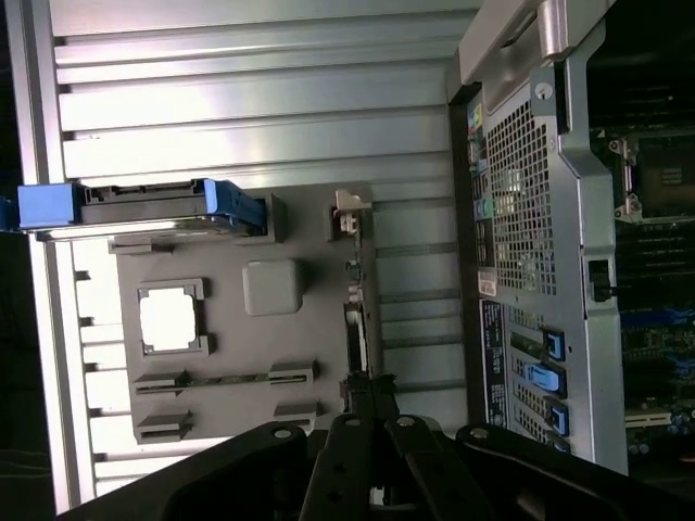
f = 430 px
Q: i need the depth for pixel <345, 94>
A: 14.3 inches
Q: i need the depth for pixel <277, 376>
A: 13.5 inches
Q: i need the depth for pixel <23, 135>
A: 14.3 inches
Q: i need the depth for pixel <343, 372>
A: 14.5 inches
